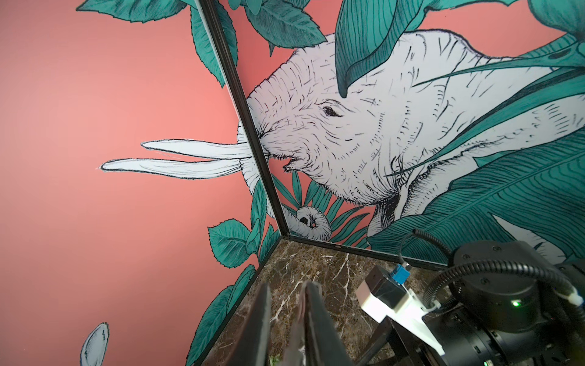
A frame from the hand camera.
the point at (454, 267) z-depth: 20.5 centimetres
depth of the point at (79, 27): 41.4 centimetres
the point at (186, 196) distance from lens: 59.6 centimetres
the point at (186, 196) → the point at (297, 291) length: 45.3 centimetres
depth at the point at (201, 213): 63.6 centimetres
